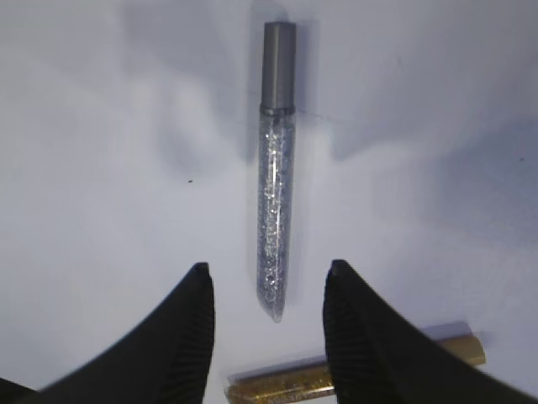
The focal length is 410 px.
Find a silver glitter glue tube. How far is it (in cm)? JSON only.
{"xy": [274, 194], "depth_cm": 17.1}
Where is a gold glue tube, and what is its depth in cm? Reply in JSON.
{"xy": [301, 384], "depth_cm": 21.1}
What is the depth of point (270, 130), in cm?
16.1
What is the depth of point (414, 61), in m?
0.158
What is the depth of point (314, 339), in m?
0.212
